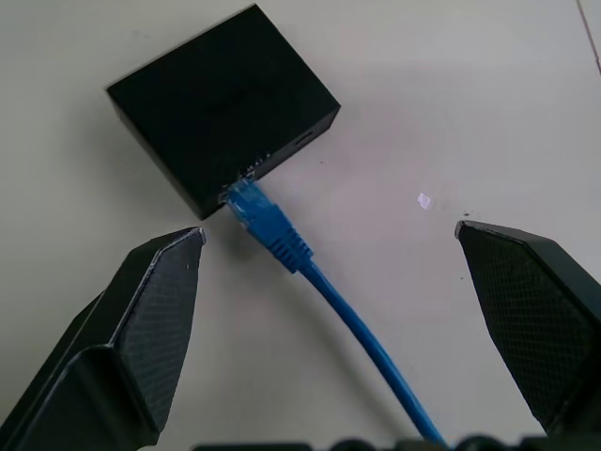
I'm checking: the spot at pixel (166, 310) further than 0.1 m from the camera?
no
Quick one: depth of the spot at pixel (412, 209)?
The distance between the camera and the spot at pixel (412, 209) comes out to 0.148 m.
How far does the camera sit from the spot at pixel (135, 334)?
By my estimate, the spot at pixel (135, 334) is 0.064 m from the camera.
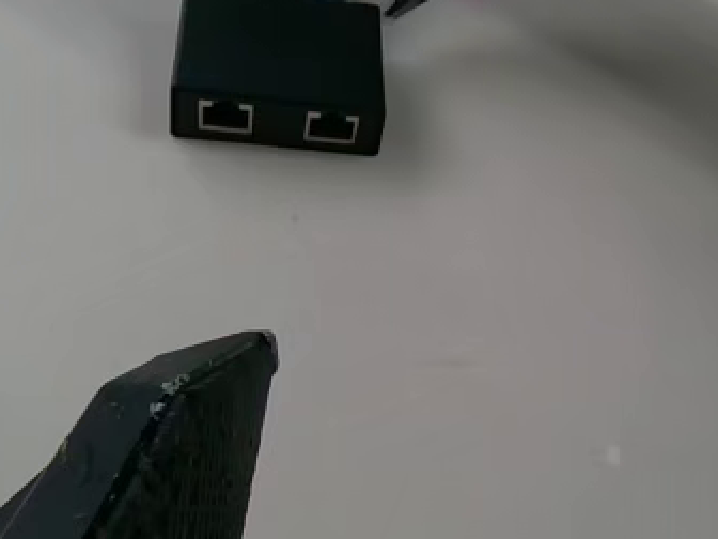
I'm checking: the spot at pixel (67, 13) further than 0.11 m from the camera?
yes
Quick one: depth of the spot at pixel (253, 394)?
The distance between the camera and the spot at pixel (253, 394) comes out to 0.092 m.
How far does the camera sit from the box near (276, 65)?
By my estimate, the box near (276, 65) is 0.210 m from the camera.
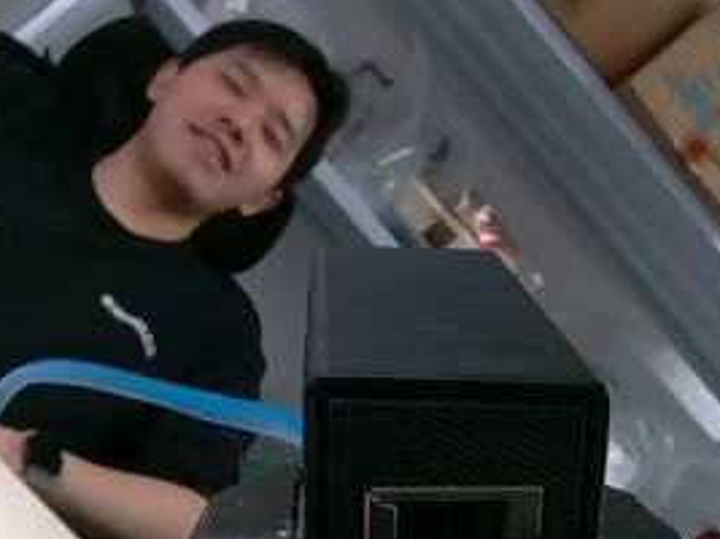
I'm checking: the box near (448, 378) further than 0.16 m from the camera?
no
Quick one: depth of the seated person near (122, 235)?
The distance between the camera and the seated person near (122, 235) comes out to 1.037 m.
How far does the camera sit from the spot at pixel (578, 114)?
By my estimate, the spot at pixel (578, 114) is 1.454 m from the camera.
